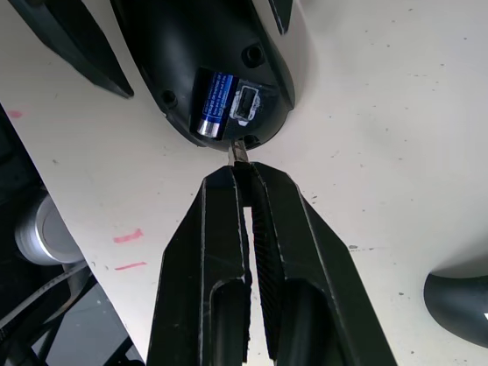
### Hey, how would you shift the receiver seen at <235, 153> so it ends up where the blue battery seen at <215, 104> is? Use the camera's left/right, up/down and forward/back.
left by 0.7 centimetres, then up by 2.1 centimetres, then forward by 1.3 centimetres

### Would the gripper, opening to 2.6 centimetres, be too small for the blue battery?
nope

